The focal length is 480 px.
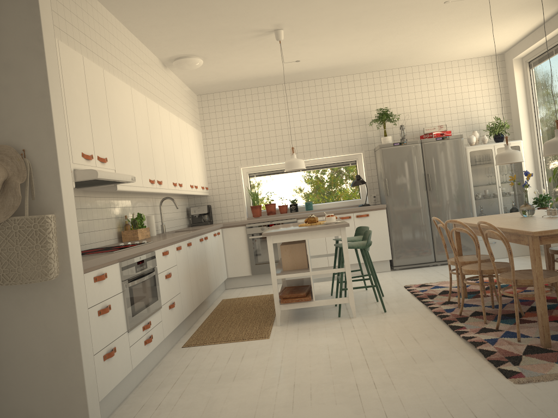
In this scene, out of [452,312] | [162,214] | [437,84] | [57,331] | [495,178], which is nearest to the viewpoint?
[57,331]

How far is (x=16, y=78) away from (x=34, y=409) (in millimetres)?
1626

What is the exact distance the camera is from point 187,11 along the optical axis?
4.26 m

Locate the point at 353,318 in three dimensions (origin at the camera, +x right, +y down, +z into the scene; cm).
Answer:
(68, 103, 439)

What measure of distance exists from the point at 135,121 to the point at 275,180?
131 inches

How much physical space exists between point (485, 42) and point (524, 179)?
1923 millimetres

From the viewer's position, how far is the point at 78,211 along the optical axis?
3.80m

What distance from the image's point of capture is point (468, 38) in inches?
240

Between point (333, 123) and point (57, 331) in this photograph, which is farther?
point (333, 123)

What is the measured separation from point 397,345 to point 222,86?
4.76 metres

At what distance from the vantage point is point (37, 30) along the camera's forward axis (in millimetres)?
2356

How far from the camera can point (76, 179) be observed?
3094 millimetres

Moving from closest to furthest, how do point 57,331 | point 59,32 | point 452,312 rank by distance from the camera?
point 57,331
point 59,32
point 452,312

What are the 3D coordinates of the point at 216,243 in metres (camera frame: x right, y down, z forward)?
(-0.81, 0.49, 6.25)

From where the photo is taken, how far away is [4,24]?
2.37 meters

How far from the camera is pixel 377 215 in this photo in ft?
21.8

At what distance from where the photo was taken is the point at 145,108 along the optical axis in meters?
4.73

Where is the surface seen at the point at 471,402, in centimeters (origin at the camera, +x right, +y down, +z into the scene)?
(97, 100, 244)

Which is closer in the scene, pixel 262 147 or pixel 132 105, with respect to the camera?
pixel 132 105

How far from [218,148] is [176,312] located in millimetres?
3621

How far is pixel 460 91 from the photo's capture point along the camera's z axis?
710 centimetres

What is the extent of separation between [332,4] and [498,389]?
3510 millimetres
